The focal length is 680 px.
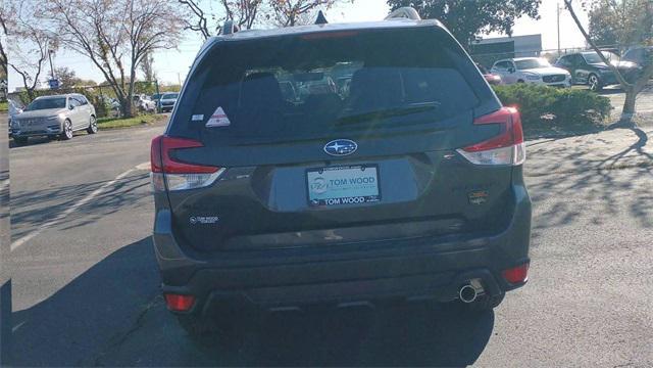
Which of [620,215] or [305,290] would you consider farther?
[620,215]

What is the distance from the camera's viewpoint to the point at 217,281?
139 inches

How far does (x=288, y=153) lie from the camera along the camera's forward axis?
11.4ft

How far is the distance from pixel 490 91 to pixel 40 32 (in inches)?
1356

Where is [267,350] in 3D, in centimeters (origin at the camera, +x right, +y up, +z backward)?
(-37, -104, -428)

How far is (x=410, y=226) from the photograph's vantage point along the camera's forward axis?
3572 mm

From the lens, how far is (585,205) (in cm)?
762

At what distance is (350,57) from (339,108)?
14.6 inches

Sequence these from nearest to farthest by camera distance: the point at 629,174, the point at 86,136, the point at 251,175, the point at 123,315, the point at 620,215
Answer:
the point at 251,175
the point at 123,315
the point at 620,215
the point at 629,174
the point at 86,136

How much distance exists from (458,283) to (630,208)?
15.0 ft

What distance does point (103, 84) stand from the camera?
41.6m

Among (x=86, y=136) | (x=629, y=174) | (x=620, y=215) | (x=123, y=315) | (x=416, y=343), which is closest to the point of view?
(x=416, y=343)

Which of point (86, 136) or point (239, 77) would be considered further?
point (86, 136)

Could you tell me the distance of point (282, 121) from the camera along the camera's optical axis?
11.7 feet

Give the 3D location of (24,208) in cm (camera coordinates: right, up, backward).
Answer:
(-449, -36, -1012)

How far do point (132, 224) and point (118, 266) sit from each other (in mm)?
1936

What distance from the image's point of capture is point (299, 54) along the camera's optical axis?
149 inches

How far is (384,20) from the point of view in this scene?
425 cm

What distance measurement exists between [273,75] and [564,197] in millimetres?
5364

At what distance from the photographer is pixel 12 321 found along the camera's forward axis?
5074 millimetres

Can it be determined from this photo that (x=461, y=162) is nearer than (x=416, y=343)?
Yes

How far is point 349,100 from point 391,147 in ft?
1.27

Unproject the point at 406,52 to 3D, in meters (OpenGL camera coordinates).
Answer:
(0.45, 0.73, -3.81)
